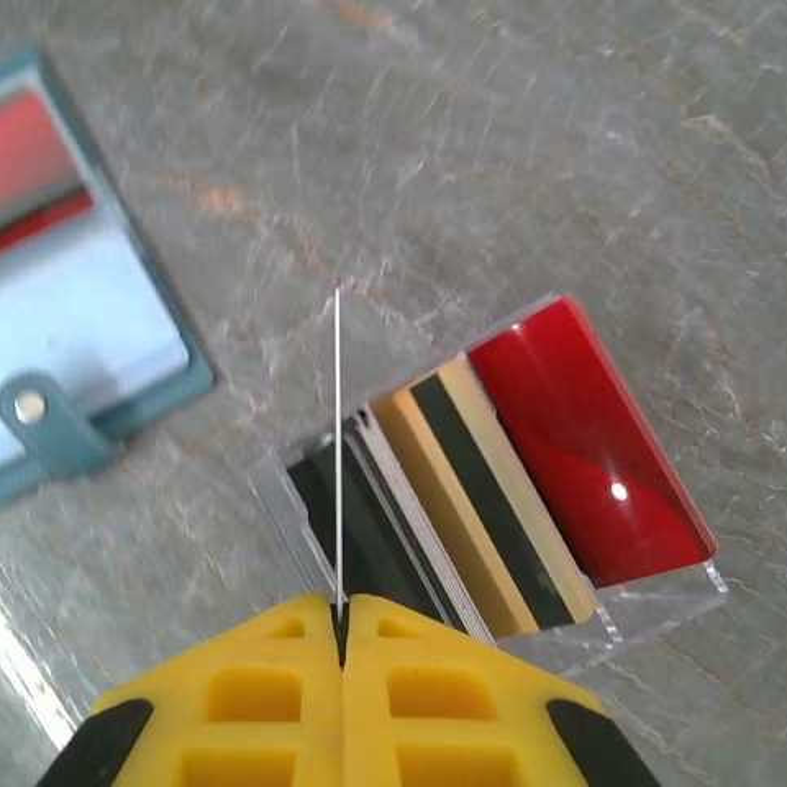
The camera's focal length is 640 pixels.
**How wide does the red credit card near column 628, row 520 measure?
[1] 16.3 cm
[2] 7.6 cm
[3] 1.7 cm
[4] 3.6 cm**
4

